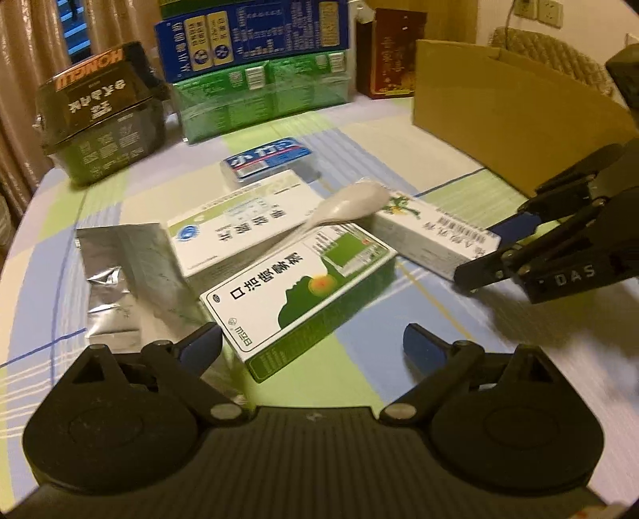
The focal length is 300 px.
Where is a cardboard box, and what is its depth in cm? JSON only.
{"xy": [289, 300], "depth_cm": 16.1}
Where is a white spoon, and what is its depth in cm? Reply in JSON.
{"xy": [364, 197], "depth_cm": 20.9}
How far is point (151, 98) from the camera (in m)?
0.313
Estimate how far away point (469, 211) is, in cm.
24.8
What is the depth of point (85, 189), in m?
0.326
